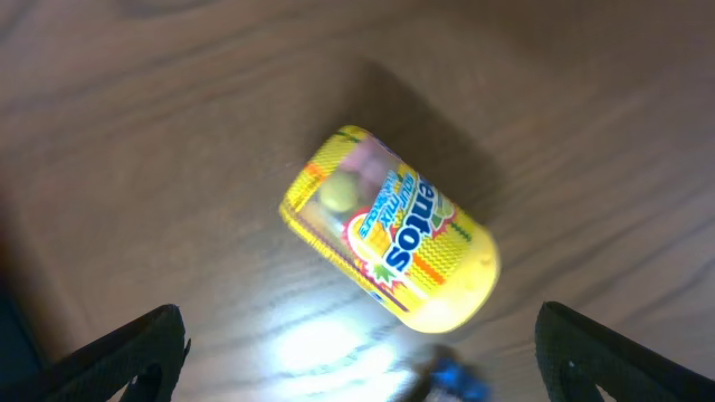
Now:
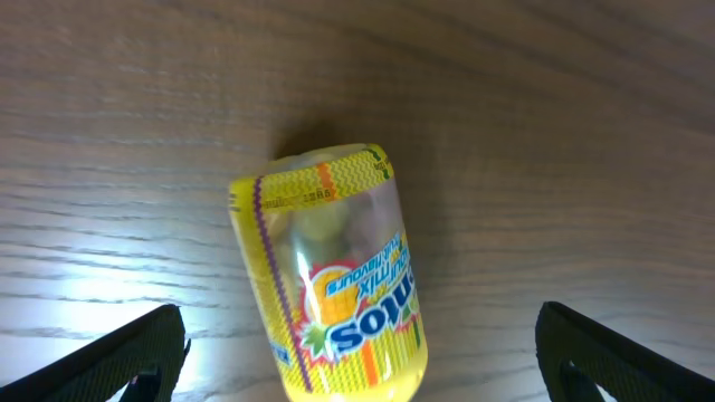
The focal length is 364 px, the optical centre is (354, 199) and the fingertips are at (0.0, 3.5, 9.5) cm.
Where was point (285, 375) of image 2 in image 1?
[390, 309]
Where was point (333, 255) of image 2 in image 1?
[355, 211]
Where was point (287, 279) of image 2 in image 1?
[337, 244]
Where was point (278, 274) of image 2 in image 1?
[330, 244]
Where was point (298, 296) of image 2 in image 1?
[350, 250]
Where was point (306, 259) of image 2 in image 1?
[338, 222]
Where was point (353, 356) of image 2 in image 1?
[411, 268]
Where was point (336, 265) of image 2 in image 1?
[357, 215]
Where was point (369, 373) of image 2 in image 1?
[431, 274]
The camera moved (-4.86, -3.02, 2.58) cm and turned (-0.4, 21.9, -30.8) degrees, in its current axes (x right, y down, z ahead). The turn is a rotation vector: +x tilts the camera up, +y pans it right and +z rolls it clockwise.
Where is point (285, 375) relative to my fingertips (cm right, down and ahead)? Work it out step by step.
Match in image 1: (390, 309)
Lens distortion: small
With the camera's turn undone = (390, 309) rotated by (0.4, -21.9, 30.8) degrees = (188, 278)
Parallax in x = 188 − 285 = -97 px
Pixels from centre = 188 − 354 = -166 px
Depth = (focal length × move right − pixels from centre × move ahead) / parallax = (364 × (-4.86) − (-166) × 2.58) / (-97) = (-1769.04 − (-428.28)) / (-97) = -1340.76 / (-97) = 13.8 cm
Right of the camera = (x − centre x) × depth / focal length = (285 − 354) × 13.8 / 364 = -2.6 cm
Down from the camera = (y − centre y) × depth / focal length = (375 − 199) × 13.8 / 364 = 6.7 cm
From the fingertips = (right, down, depth) − fingertips = (-2.6, 6.7, 13.8) − (0.0, 3.5, 9.5) = (-2.6, 3.2, 4.3) cm
Is that point where the fingertips would close? no
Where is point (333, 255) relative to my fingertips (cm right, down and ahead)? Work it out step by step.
Match in image 1: (355, 211)
Lens distortion: small
With the camera's turn undone = (355, 211) rotated by (0.4, -21.9, 30.8) degrees = (210, 169)
Parallax in x = 210 − 333 = -123 px
Pixels from centre = 210 − 354 = -144 px
Depth = (focal length × move right − pixels from centre × move ahead) / parallax = (364 × (-4.86) − (-144) × 2.58) / (-123) = (-1769.04 − (-371.52)) / (-123) = -1397.52 / (-123) = 11.4 cm
Right of the camera = (x − centre x) × depth / focal length = (333 − 354) × 11.4 / 364 = -0.7 cm
Down from the camera = (y − centre y) × depth / focal length = (255 − 199) × 11.4 / 364 = 1.8 cm
From the fingertips = (right, down, depth) − fingertips = (-0.7, 1.8, 11.4) − (0.0, 3.5, 9.5) = (-0.7, -1.7, 1.9) cm
Is that point where the fingertips would close? no
